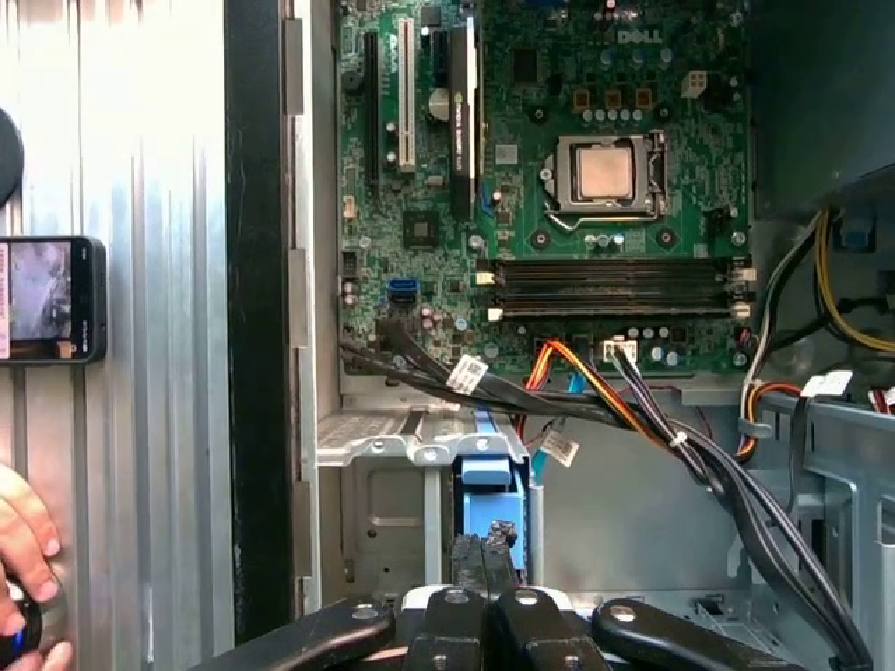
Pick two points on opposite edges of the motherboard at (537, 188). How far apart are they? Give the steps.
Real size ~ 24.4 cm
Endpoints: (341, 188), (748, 188)
Size in pixels = 748 - 341 = 407 px
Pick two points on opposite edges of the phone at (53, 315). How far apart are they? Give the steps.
Real size ~ 7.8 cm
Endpoints: (53, 236), (53, 362)
Size in pixels = 362 - 236 = 126 px
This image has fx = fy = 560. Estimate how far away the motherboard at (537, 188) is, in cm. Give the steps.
Depth = focal length * real size / size in pixels = 560 * 24.4 / 407 = 33.6 cm
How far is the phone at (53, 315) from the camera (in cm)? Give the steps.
Depth = focal length * real size / size in pixels = 560 * 7.8 / 126 = 34.7 cm
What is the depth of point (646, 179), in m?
0.324
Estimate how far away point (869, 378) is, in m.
0.333
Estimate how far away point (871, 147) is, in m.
0.241
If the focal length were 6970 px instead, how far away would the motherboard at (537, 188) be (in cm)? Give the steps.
Depth = focal length * real size / size in pixels = 6970 * 24.4 / 407 = 417.9 cm
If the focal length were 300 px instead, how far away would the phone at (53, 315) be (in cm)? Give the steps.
Depth = focal length * real size / size in pixels = 300 * 7.8 / 126 = 18.6 cm
